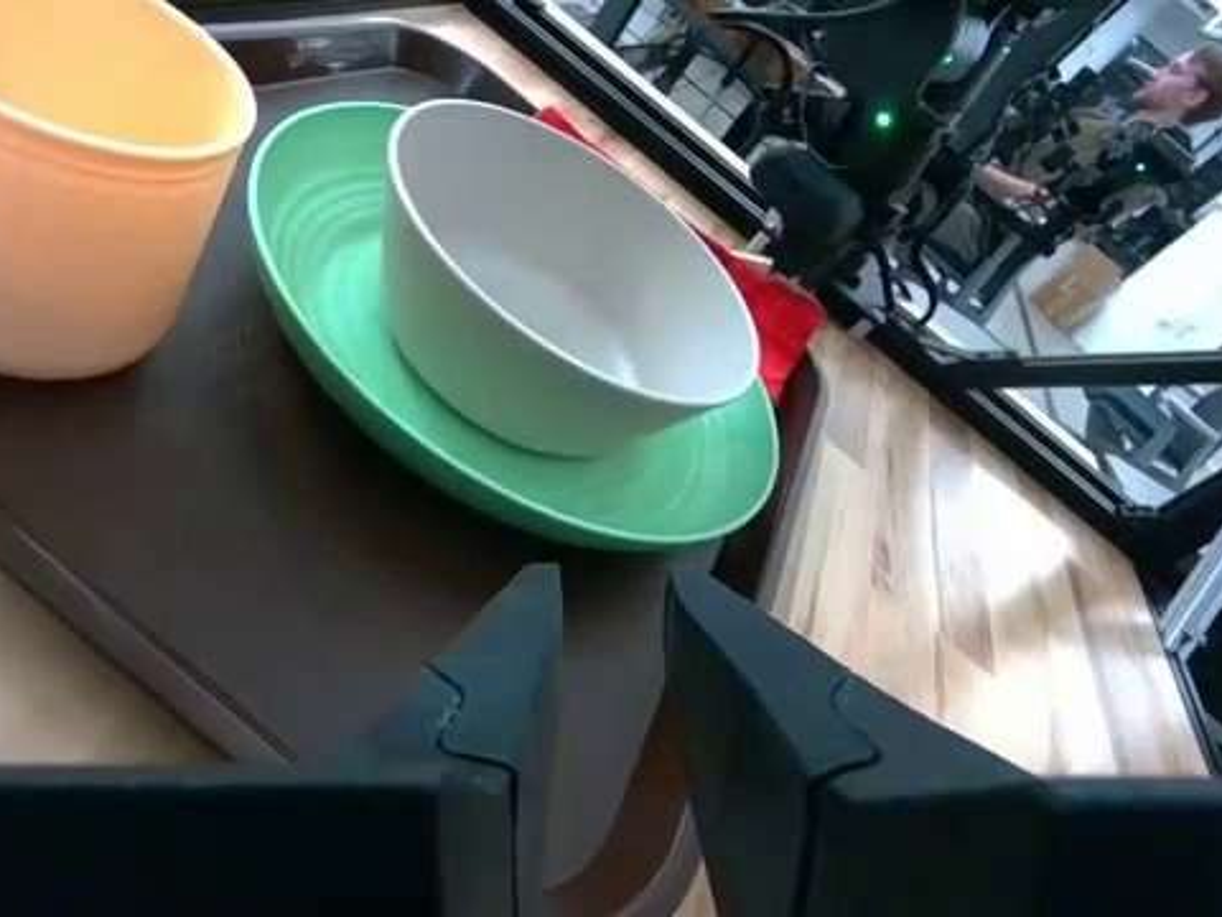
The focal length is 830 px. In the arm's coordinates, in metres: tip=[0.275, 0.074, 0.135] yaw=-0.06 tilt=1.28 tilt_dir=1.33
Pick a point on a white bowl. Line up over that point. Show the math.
White bowl: at (568, 281)
Where the gripper would land: below the image
Offset right in the image: about 0.054 m
Offset up in the image: about 0.305 m
Image right, in the arm's axes = (cos(yaw), sin(yaw)) = (cos(-0.06), sin(-0.06)) = (0.998, -0.060)
Image up, in the arm's axes = (-sin(yaw), cos(yaw)) = (0.060, 0.998)
Move = offset right * image right + offset up * image up = 0.054 * (0.998, -0.060) + 0.305 * (0.060, 0.998) = (0.072, 0.301) m
Target = tip + move = (0.275, 0.074) + (0.072, 0.301) = (0.347, 0.375) m
Distance to move = sqrt(0.072^2 + 0.301^2) = 0.309 m
Lined up before the move (within 0.02 m)? 0.309 >= 0.02, so no
